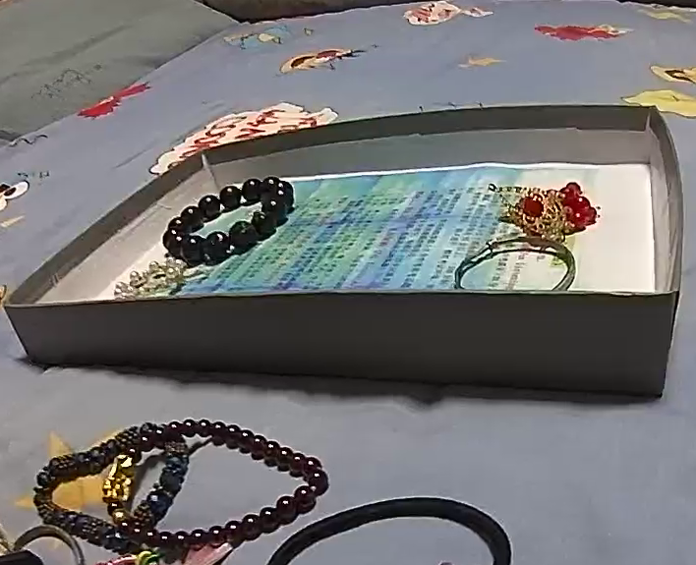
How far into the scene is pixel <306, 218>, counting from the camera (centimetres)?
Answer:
33.2
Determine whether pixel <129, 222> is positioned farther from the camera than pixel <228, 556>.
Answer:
Yes
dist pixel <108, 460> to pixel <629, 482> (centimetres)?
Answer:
17.2
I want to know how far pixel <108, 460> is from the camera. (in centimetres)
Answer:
20.0
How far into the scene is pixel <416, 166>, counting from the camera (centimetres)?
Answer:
35.4
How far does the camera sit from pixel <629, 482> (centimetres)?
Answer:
13.1
